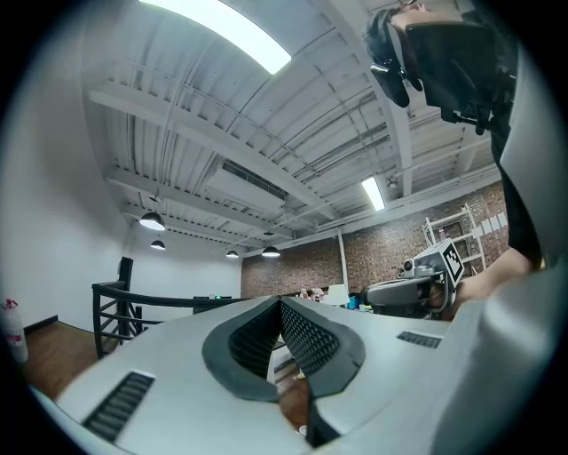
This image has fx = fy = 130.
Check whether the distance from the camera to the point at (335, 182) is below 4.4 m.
Yes.
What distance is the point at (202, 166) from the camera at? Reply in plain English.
Roughly 2.11 m.
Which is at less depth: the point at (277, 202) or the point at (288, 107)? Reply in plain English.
The point at (288, 107) is the nearer one.
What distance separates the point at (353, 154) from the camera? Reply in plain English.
Estimated at 1.95 m.
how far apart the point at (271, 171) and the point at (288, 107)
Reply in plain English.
Estimated: 0.94 m.
